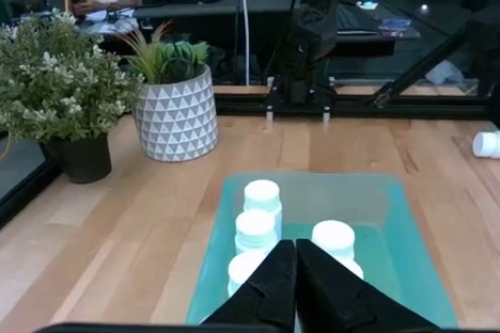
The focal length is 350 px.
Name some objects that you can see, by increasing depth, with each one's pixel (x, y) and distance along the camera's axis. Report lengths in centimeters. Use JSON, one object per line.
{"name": "white bottle", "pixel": [337, 238], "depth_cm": 30.0}
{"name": "white bottle", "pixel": [254, 227], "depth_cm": 31.7}
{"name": "white bottle", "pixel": [263, 194], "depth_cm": 35.2}
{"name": "green succulent plant", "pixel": [158, 61], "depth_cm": 48.8}
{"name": "black plant pot", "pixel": [81, 160], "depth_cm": 49.1}
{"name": "white patterned plant pot", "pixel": [175, 122], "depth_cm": 51.7}

